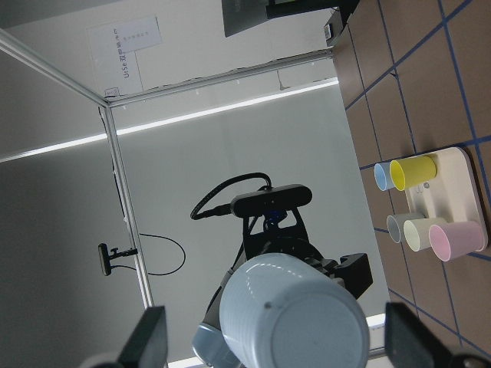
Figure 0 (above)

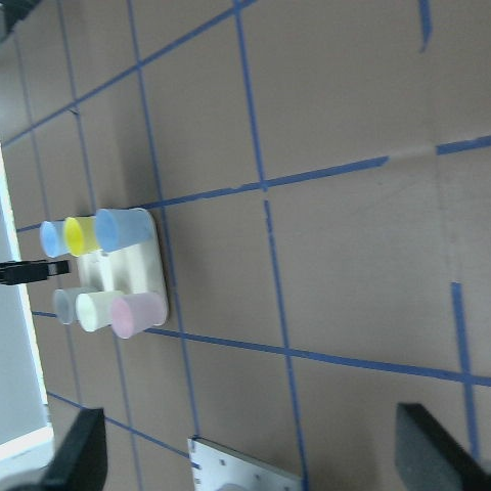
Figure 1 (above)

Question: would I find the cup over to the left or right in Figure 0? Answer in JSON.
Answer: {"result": "right"}

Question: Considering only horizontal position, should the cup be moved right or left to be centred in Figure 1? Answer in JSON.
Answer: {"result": "right"}

